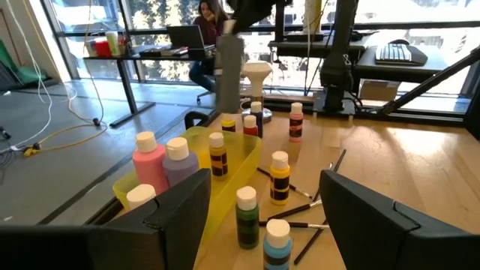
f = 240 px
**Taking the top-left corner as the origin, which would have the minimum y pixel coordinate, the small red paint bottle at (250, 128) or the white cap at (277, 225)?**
The small red paint bottle.

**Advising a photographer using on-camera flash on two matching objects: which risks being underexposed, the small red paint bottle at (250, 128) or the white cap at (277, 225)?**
The small red paint bottle.

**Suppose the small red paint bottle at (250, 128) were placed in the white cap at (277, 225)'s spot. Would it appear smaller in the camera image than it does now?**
No.

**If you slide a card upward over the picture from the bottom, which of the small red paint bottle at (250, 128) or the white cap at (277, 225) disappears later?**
The small red paint bottle.

